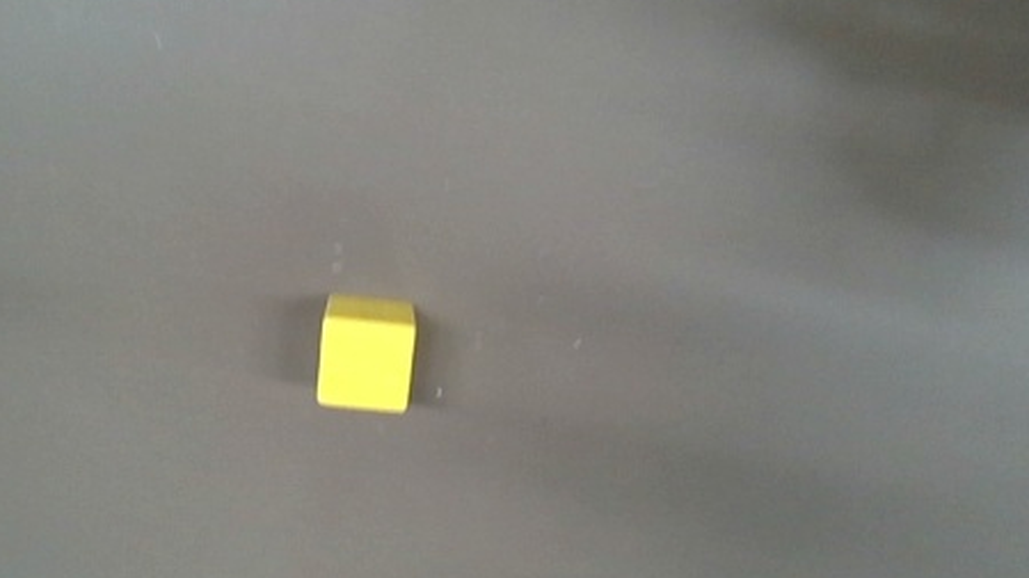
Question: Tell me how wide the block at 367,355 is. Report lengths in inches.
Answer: 2.1 in wide.

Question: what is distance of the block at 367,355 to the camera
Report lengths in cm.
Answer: Somewhere near 47.2 cm.

